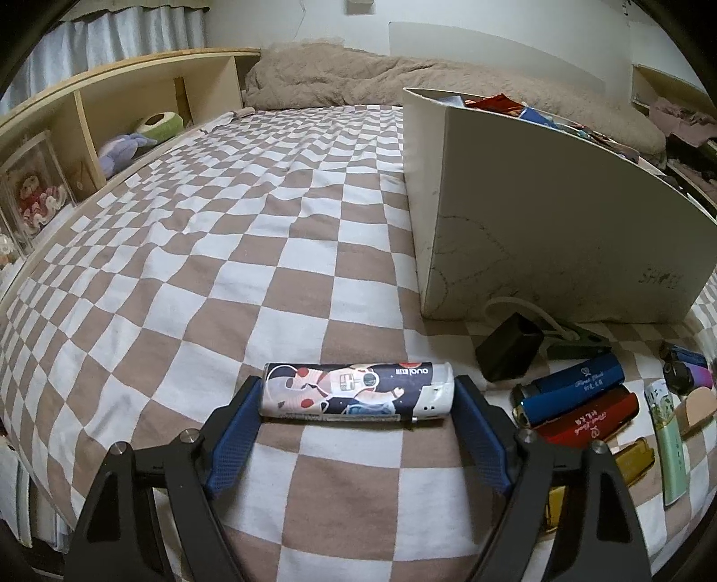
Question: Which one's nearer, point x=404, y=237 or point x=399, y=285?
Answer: point x=399, y=285

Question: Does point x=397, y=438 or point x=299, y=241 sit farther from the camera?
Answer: point x=299, y=241

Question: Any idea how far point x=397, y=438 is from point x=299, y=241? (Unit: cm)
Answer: 15.3 centimetres

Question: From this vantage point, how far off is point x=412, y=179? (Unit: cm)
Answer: 20.7 centimetres

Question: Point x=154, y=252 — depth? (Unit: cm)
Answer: 18.4 centimetres

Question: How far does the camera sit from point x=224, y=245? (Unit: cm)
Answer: 19.5 centimetres

